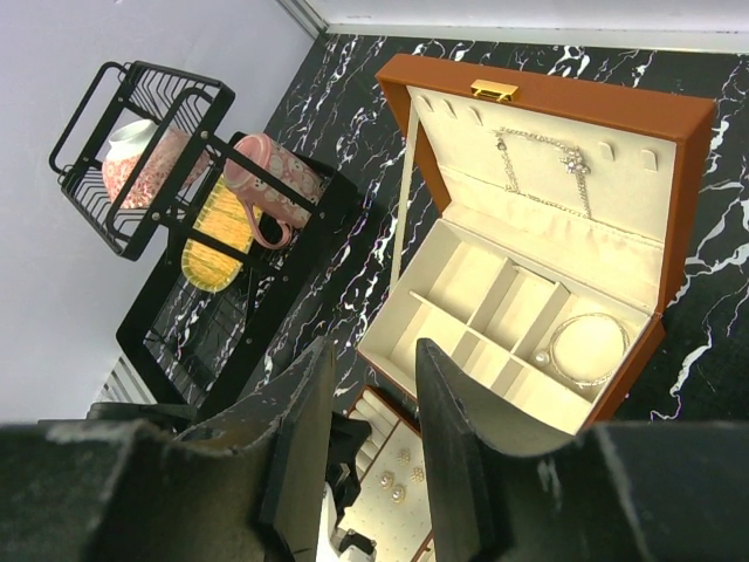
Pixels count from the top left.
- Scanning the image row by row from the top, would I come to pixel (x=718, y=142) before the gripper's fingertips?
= yes
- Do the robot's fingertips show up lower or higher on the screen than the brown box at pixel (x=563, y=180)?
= lower
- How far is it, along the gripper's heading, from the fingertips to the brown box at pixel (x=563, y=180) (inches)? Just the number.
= 7.4
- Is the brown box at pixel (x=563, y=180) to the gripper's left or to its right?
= right
